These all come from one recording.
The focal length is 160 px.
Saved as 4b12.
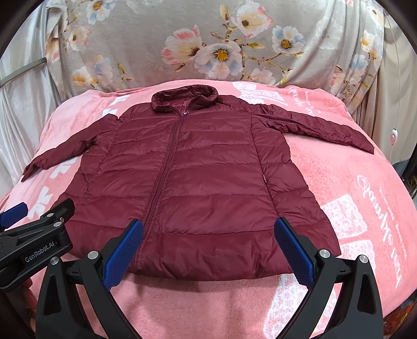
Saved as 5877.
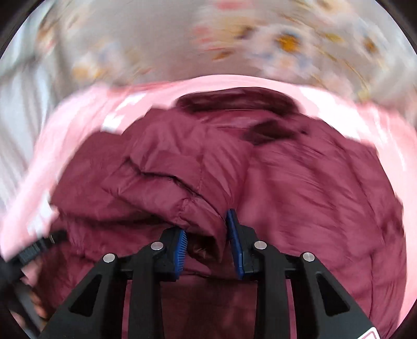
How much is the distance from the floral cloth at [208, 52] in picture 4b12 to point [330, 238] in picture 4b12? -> 29 inches.
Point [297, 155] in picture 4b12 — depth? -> 13 inches.
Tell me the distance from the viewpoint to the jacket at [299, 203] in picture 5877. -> 6 inches.
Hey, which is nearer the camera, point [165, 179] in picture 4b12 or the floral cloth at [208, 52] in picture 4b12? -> Point [165, 179] in picture 4b12.
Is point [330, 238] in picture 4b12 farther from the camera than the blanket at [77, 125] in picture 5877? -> Nope.
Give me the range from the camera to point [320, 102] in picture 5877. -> 13 inches.
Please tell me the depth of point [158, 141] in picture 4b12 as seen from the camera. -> 14 inches.
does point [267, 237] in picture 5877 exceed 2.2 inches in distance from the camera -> Yep.
